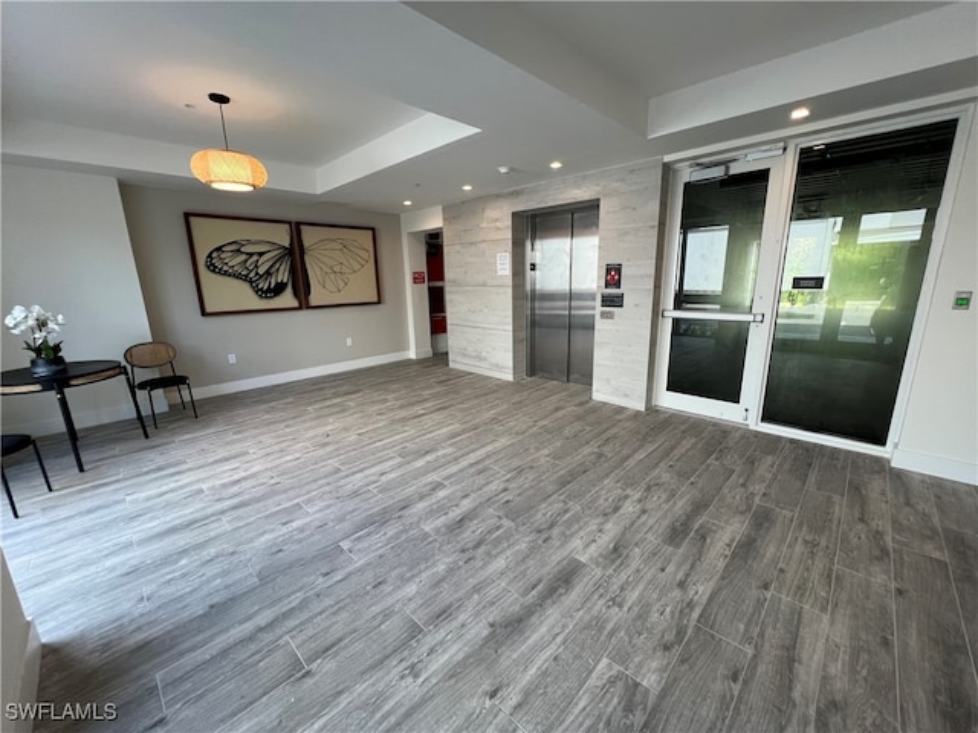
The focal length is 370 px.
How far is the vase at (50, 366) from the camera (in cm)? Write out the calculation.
Edges: (30, 368), (66, 366)
Actual size ≈ 30.1 cm
Size in pixels = √((66 − 30)² + (368 − 366)²) = 36 px
Distance from the camera = focal length × actual size ÷ size in pixels = 370 × 30.1 ÷ 36 = 309.4 cm
